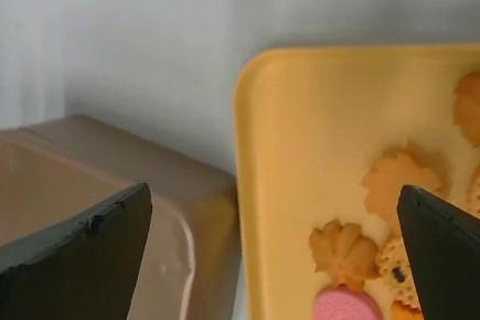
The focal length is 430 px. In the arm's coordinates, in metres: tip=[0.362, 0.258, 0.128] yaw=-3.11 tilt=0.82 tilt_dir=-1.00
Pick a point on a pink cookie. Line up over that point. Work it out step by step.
Pink cookie: pixel (347, 319)
Going straight down, the gripper lands at: (370, 138)
Offset right in the image ≈ -0.011 m
Offset up in the image ≈ -0.116 m
Image right, in the arm's axes = (cos(yaw), sin(yaw)) = (cos(-3.11), sin(-3.11)) = (-1.000, -0.032)
Image up, in the arm's axes = (-sin(yaw), cos(yaw)) = (0.032, -1.000)
Move = offset right * image right + offset up * image up = -0.011 * (-1.000, -0.032) + (-0.116) * (0.032, -1.000) = (0.007, 0.116) m
New position = tip + move = (0.362, 0.258) + (0.007, 0.116) = (0.369, 0.374) m
Distance to move = sqrt(0.007^2 + 0.116^2) = 0.116 m
Lined up before moving (within 0.02 m)? 0.116 >= 0.02, so no
